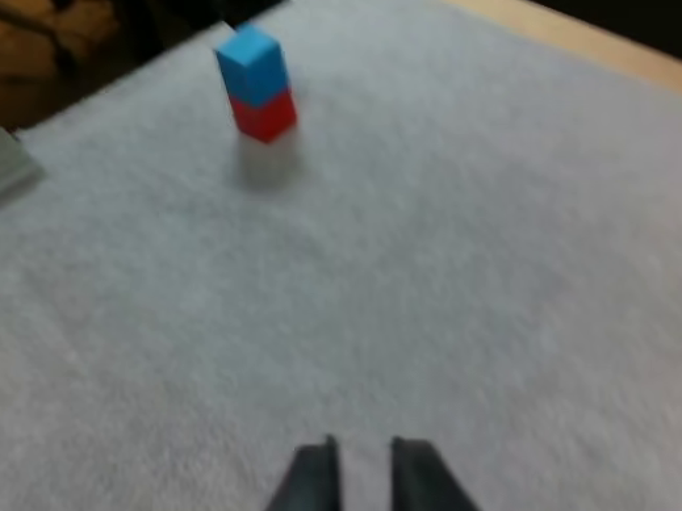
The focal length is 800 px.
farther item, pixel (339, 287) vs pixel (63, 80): pixel (63, 80)
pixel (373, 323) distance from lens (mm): 531
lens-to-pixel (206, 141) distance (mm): 684
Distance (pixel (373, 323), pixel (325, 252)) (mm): 76
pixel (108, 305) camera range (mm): 570
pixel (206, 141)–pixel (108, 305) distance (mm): 183
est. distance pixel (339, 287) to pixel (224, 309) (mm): 82
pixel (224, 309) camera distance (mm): 555
